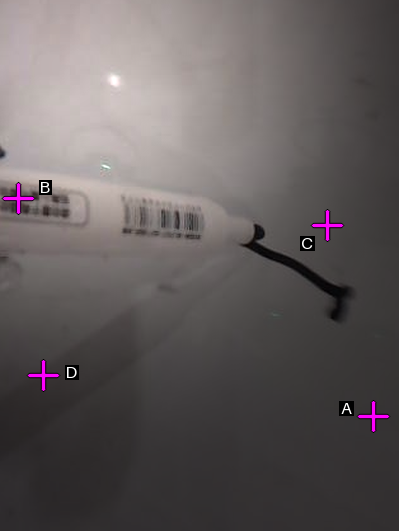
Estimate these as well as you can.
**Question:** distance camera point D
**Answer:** About 167 millimetres.

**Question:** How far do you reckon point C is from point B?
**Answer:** About 94 millimetres.

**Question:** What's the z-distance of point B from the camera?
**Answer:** About 95 millimetres.

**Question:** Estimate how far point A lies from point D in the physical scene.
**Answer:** About 91 millimetres.

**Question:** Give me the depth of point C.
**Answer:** About 163 millimetres.

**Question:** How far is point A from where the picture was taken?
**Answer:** About 140 millimetres.

